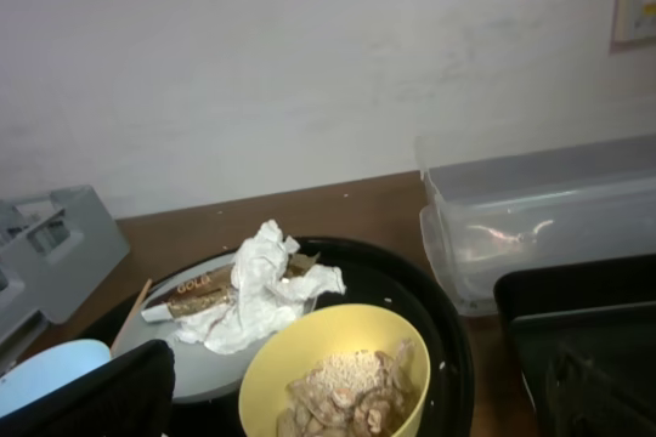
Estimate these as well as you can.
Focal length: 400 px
In a straight line, is the yellow bowl near (346, 328) more than 36cm from where the gripper's fingertips are? Write 1 for yes and 0 for no.
0
To reach the yellow bowl near (346, 328), does the chopstick near (139, 299) need to go left or right, judging by the image?
right
